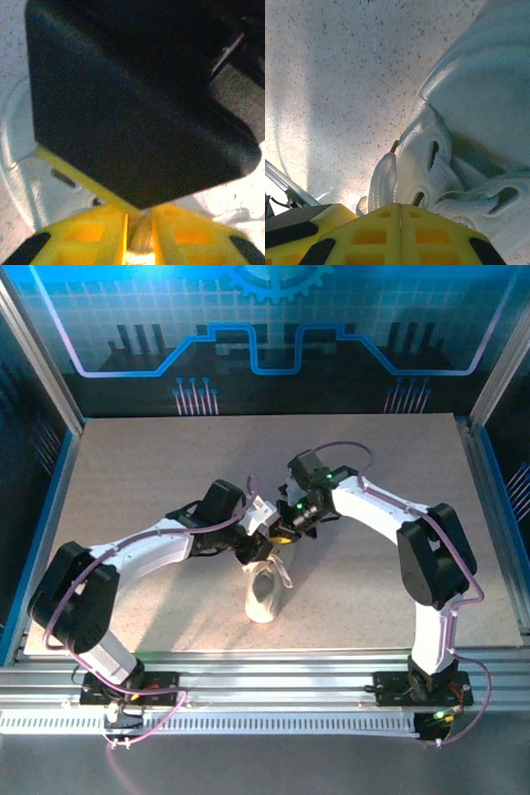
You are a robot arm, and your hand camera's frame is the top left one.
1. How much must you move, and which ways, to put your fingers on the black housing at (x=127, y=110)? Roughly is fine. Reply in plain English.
Approximately 0 cm to the left, 6 cm up and 3 cm back.
